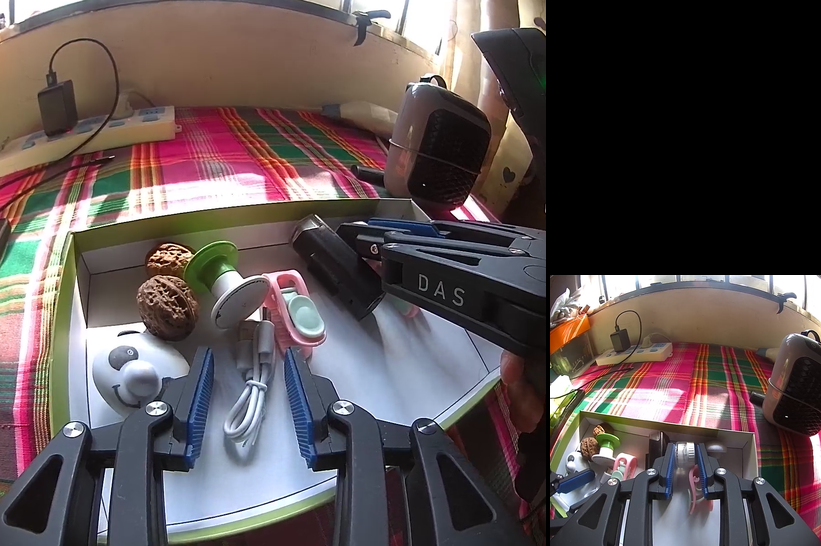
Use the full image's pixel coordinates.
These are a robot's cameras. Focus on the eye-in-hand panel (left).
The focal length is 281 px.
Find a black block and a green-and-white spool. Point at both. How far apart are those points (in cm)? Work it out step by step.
Black block: at (335, 265), depth ≈ 15.1 cm
Green-and-white spool: at (224, 278), depth ≈ 13.2 cm
Difference in the image plane ≈ 6.0 cm
Depth difference = 15.1 - 13.2 = 1.9 cm
Distance = sqrt(difference in the image plane^2 + depth difference^2) = sqrt(6.0^2 + 1.9^2) = 6.3 cm
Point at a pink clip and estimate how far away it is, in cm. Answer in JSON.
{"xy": [295, 312], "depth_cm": 12.9}
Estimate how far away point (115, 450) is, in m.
0.063
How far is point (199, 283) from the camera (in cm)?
14.0
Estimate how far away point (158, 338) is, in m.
0.121
